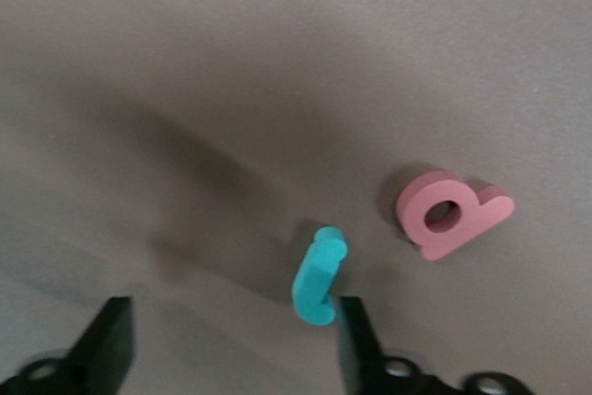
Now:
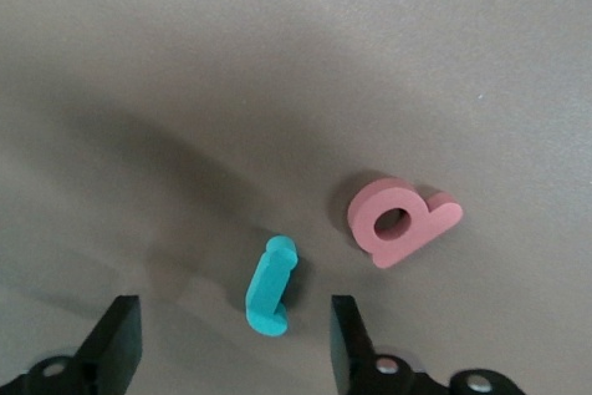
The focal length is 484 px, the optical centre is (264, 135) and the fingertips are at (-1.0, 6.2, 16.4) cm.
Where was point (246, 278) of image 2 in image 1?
[291, 268]
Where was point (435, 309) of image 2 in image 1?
[481, 304]
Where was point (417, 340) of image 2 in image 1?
[461, 335]
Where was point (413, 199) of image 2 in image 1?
[464, 192]
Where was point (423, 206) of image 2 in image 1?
[474, 199]
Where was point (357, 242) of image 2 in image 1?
[406, 234]
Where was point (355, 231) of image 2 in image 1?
[404, 223]
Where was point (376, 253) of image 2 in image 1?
[425, 245]
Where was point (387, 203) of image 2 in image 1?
[437, 196]
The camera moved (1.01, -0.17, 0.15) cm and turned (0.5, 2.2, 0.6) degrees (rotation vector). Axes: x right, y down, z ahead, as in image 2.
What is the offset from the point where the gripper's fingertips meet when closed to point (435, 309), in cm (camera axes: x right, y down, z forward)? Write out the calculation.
Match in image 1: (481, 304)
Lens distortion: small
Corrected for the turn = (481, 304) rotated by (-0.5, -2.2, -0.6) degrees = (461, 304)
Shift in x = 461 − 435 = 26 px
Pixels from centre = 461 − 264 = 197 px
Depth = (focal length × move right − pixels from centre × move ahead) / shift = (484 × 1.01 − 197 × 0.15) / 26 = (488.84 − 29.55) / 26 = 459.29 / 26 = 17.7 cm
Right of the camera = (x − centre x) × depth / focal length = (435 − 264) × 17.7 / 484 = 6.3 cm
Down from the camera = (y − centre y) × depth / focal length = (309 − 135) × 17.7 / 484 = 6.4 cm
Offset = (right, down, depth) − fingertips = (6.3, 6.4, 17.7) − (-1.0, 6.2, 16.4) = (7.3, 0.2, 1.3) cm
Between the fingers? no
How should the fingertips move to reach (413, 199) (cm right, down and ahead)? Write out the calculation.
Match in image 1: (464, 192)
Lens distortion: small
Corrected for the turn = (464, 192) rotated by (-0.5, -2.2, -0.6) degrees = (443, 193)
Shift in x = 443 − 413 = 30 px
Pixels from centre = 443 − 264 = 179 px
Depth = (focal length × move right − pixels from centre × move ahead) / shift = (484 × 1.01 − 179 × 0.15) / 30 = (488.84 − 26.85) / 30 = 461.99 / 30 = 15.4 cm
Right of the camera = (x − centre x) × depth / focal length = (413 − 264) × 15.4 / 484 = 4.7 cm
Down from the camera = (y − centre y) × depth / focal length = (199 − 135) × 15.4 / 484 = 2.0 cm
Offset = (right, down, depth) − fingertips = (4.7, 2.0, 15.4) − (-1.0, 6.2, 16.4) = (5.7, -4.2, -1.0) cm
Between the fingers? no
